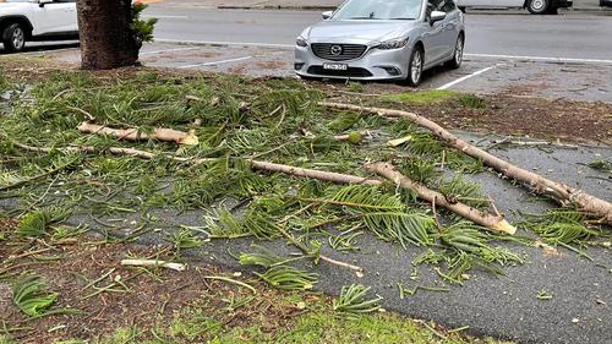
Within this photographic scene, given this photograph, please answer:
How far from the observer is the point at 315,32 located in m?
11.2

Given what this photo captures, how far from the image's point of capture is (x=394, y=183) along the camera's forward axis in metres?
5.15

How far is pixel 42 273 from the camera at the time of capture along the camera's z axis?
4.09 metres

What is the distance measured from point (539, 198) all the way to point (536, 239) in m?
0.74

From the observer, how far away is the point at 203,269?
4.16 meters

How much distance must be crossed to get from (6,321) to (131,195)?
1.87m

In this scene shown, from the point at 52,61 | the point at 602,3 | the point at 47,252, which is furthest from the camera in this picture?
the point at 602,3

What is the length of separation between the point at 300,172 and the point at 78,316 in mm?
2302

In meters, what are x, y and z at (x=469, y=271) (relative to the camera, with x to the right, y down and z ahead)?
(0.98, 0.60, 4.18)

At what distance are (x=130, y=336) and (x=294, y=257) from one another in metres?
1.21

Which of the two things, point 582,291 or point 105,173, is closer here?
point 582,291

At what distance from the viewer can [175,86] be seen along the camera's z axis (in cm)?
845

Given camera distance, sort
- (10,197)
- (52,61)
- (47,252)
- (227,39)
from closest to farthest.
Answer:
1. (47,252)
2. (10,197)
3. (52,61)
4. (227,39)

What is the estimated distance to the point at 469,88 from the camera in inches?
463

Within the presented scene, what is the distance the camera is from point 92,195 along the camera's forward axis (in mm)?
5337

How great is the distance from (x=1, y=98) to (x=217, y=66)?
5.92 meters

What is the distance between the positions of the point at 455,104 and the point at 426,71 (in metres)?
4.93

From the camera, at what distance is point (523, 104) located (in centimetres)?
894

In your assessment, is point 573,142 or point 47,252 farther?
point 573,142

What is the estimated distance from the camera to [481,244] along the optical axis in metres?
4.40

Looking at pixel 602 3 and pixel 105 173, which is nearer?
pixel 105 173

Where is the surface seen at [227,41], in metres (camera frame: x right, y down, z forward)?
(-2.23, -3.70, 19.15)

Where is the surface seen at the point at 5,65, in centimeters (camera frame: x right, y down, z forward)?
(-543, -192, 1211)
